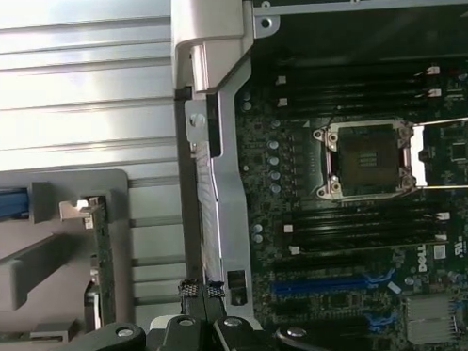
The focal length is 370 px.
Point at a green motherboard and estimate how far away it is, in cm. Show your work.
Pixel: (361, 157)
Endpoints: (359, 66), (359, 336)
Size in the image = 336 - 66 = 270 px
Real size: about 25.9 cm
Depth = focal length * real size / size in the image = 370 * 25.9 / 270 = 35.5 cm
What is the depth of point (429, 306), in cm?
35.5
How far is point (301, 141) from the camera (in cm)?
35.1
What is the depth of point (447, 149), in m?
0.355
